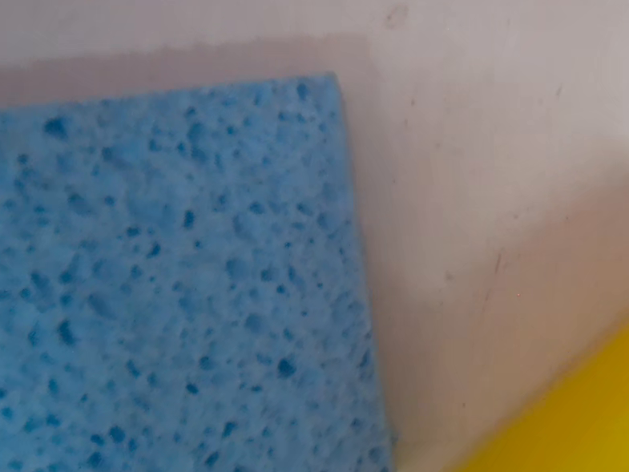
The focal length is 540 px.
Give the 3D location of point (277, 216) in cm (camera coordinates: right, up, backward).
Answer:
(-0.5, 0.3, -9.9)

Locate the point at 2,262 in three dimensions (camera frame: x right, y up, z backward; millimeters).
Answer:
(-46, -5, -106)

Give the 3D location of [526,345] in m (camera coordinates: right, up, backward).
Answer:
(0.045, -0.022, -0.108)

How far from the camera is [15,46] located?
4.57 inches

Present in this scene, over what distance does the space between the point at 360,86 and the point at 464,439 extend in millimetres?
72

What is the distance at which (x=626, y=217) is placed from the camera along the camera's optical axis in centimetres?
10.2

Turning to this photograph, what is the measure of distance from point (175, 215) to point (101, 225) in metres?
0.011

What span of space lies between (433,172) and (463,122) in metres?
0.011

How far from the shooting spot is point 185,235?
4.01 inches

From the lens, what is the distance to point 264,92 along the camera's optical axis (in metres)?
0.097

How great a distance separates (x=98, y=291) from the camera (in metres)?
0.105

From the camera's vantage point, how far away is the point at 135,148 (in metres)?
0.101

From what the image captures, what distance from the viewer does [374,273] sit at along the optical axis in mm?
111

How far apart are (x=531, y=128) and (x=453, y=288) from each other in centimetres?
3.5

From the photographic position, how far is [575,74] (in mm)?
101

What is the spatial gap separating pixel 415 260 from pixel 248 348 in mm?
35

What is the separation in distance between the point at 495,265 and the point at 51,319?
0.253 ft

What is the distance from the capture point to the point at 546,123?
0.337 feet
